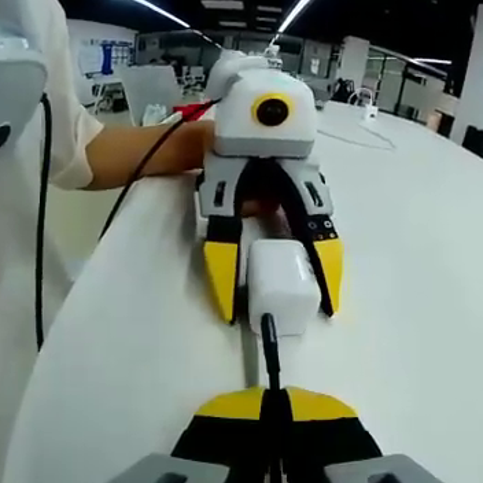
Prompt: Looking at a see-through print of this image from the printed side, is the small white adapter at column 281, row 284 to the right or left of the sleeve at column 74, row 126?
a) left b) right
Response: b

Prompt: Which side edge, left or right, could the sleeve at column 74, row 126 reach with the shorter sideways trip?
a) right b) left
Response: b

